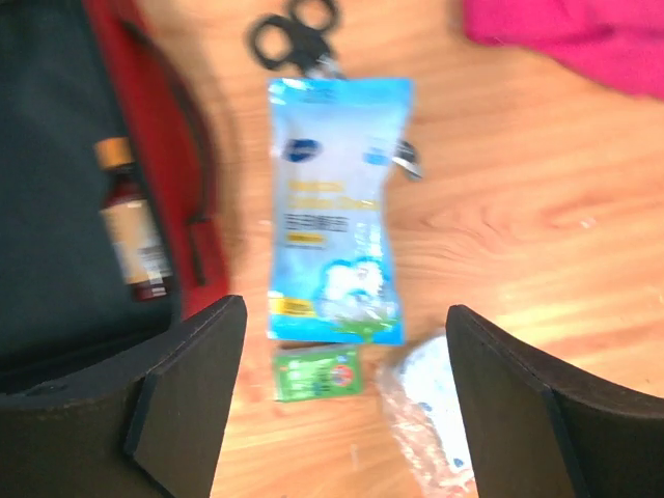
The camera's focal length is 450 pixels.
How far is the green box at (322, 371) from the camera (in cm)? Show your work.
Real span: about 5.8 cm
Opposite edges: (275, 376), (360, 368)
Apparent span = sqrt((360 - 275)^2 + (376 - 368)^2) = 85 px
Distance from the camera = focal length * real span / apparent span = 450 * 5.8 / 85 = 30.7 cm
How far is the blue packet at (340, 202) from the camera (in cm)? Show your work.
Real span: about 17.3 cm
Opposite edges: (340, 80), (340, 341)
Apparent span = 341 - 80 = 261 px
Distance from the camera = focal length * real span / apparent span = 450 * 17.3 / 261 = 29.8 cm
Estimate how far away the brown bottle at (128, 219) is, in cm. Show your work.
Real span: about 10.0 cm
Opposite edges: (102, 141), (155, 298)
Apparent span = sqrt((155 - 102)^2 + (298 - 141)^2) = 166 px
Distance from the camera = focal length * real span / apparent span = 450 * 10.0 / 166 = 27.1 cm
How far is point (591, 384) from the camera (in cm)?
8.2
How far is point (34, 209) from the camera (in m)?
0.311
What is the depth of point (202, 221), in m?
0.267
